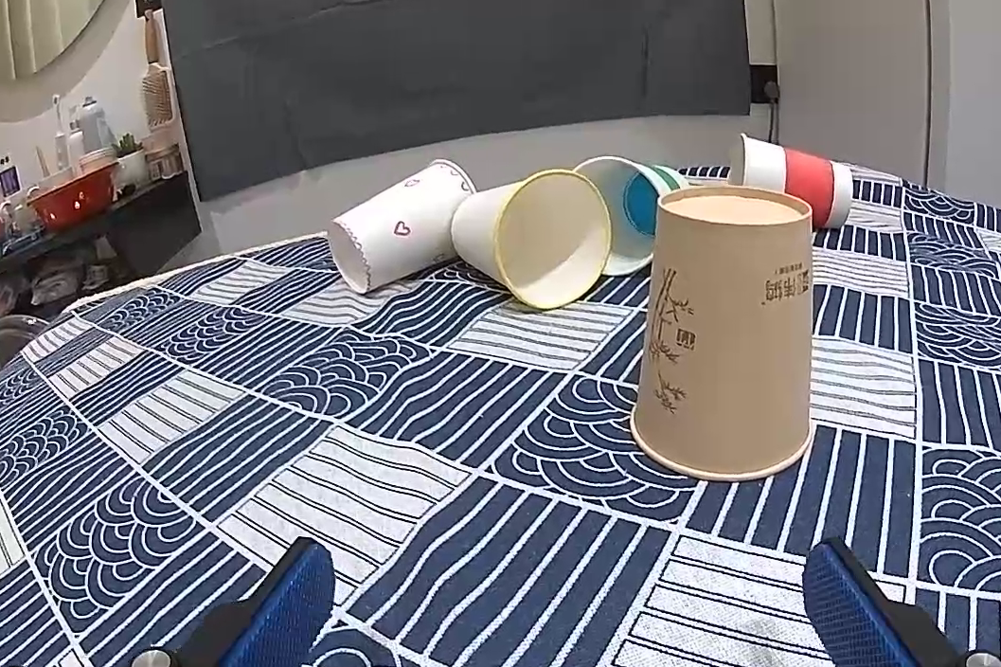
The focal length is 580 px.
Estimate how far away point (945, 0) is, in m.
0.59
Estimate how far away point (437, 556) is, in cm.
17.1
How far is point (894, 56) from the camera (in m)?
0.74
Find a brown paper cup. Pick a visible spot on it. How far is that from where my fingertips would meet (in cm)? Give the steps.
Where the fingertips would meet: at (563, 531), depth ≈ 13.1 cm
Brown paper cup: at (724, 332), depth ≈ 17.2 cm
Forward = object depth - fingertip depth = 17.2 - 13.1 = 4.1 cm
Right of the fingertips ≈ 4.9 cm
Down from the fingertips ≈ -4.9 cm
Total distance = sqrt(forward^2 + right^2 + down^2) = sqrt(4.1^2 + 4.9^2 + (-4.9)^2) = 8.1 cm
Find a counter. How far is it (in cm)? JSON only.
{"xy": [473, 521], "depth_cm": 18.5}
